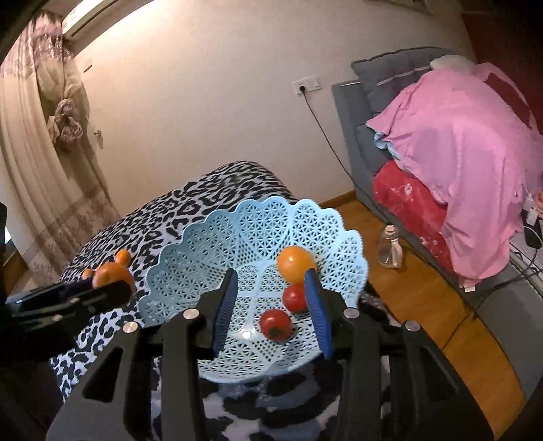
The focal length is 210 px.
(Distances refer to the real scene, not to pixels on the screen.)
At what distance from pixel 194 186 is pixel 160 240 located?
0.812 feet

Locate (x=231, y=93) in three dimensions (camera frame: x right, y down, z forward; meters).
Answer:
(-0.223, -0.774, 1.071)

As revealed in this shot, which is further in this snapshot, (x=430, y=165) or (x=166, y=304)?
(x=430, y=165)

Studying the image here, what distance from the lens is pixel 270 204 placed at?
0.873ft

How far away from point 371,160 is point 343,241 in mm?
1172

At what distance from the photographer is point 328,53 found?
3.302ft

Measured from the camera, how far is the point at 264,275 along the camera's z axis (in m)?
0.235

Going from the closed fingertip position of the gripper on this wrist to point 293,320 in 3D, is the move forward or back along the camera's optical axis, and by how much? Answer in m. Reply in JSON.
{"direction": "forward", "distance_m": 0.046}

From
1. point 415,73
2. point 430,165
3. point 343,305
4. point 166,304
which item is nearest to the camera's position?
point 343,305

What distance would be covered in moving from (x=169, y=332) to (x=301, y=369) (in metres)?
0.117

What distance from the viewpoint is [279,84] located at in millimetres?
1085

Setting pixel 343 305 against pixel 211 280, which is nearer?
pixel 343 305

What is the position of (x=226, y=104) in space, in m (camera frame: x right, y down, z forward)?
(-0.252, -0.712, 1.096)

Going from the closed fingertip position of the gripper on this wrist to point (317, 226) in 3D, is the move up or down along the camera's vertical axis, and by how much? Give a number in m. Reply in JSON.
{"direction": "up", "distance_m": 0.032}

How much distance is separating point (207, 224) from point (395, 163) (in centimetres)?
111.2

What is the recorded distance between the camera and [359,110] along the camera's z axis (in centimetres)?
109.7

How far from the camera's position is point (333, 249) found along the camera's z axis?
8.05 inches

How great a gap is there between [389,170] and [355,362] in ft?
3.982

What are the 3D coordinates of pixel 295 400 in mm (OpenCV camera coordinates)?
(19, 128, 109)

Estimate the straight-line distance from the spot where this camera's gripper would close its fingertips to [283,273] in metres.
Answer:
0.075

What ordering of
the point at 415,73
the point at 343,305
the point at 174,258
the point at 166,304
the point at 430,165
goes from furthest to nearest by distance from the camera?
the point at 415,73, the point at 430,165, the point at 174,258, the point at 166,304, the point at 343,305

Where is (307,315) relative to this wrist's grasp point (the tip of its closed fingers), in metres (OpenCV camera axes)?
(0.034, 0.048, 0.045)

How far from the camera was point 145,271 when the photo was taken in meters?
0.317

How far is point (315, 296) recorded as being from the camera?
9.6 centimetres

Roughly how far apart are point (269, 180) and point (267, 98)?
0.942m

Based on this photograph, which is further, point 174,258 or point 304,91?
point 304,91

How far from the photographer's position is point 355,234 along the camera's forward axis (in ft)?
0.577
